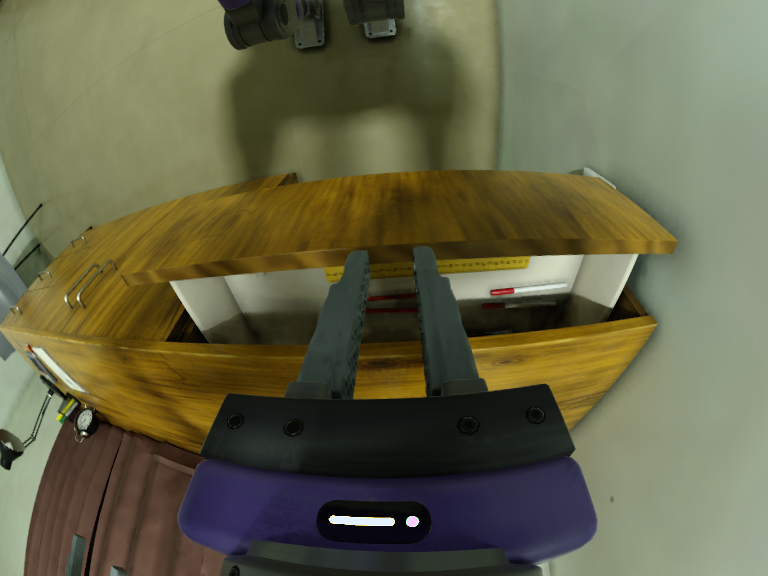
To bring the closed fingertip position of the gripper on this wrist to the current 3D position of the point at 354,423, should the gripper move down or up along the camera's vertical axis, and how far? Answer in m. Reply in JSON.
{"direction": "down", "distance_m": 0.044}

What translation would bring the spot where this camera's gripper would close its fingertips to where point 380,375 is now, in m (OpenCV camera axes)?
(-0.008, 0.111, 0.144)

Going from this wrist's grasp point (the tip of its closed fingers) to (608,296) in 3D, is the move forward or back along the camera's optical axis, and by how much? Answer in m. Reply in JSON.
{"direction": "forward", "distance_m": 0.169}

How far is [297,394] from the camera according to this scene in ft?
0.24

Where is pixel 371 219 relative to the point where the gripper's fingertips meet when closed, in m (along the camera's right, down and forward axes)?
(-0.016, -0.048, 0.097)

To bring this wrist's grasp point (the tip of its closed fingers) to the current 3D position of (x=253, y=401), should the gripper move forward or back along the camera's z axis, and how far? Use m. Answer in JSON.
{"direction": "back", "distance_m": 0.105}

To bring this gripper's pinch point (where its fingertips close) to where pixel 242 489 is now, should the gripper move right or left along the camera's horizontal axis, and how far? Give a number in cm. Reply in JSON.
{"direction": "left", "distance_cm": 3.1}

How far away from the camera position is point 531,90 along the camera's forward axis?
0.52 meters

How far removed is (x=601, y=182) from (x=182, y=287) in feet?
2.01

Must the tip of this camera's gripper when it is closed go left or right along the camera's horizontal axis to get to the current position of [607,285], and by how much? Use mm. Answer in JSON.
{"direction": "right", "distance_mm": 320}

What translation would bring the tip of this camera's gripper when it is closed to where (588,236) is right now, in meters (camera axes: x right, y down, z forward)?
(0.182, -0.032, 0.051)

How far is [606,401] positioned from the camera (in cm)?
37.0

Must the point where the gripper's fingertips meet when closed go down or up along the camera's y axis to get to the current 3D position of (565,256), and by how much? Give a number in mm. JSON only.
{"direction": "up", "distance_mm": 35}

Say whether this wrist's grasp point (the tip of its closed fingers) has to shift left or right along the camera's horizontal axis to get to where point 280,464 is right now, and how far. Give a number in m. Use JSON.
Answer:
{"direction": "left", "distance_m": 0.025}

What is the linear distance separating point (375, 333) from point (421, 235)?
1.033 feet

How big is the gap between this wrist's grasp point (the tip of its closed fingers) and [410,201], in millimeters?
144

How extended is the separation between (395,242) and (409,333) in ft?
1.03

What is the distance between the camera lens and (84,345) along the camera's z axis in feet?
1.09

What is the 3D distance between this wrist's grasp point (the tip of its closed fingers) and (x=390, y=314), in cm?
32.6

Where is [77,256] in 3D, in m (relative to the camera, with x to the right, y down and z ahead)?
(-1.184, -0.122, 0.678)
